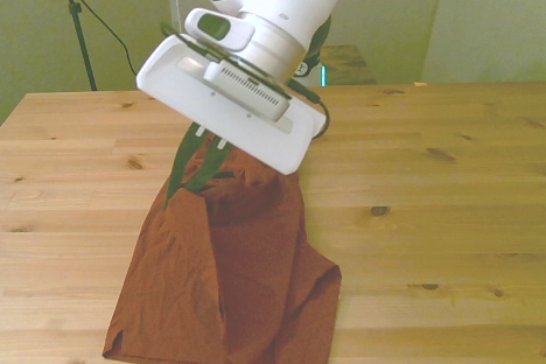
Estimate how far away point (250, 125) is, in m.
0.499
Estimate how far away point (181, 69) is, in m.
0.486
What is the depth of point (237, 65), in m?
0.485
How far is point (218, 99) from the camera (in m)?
0.493
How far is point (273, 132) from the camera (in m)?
0.503
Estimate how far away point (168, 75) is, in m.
0.485
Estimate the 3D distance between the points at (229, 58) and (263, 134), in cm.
9.0
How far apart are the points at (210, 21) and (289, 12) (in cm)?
8.3
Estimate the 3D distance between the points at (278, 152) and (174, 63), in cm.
14.8
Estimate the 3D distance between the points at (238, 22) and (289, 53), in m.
0.062
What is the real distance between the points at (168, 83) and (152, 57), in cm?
3.2
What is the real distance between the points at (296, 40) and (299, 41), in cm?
0.3
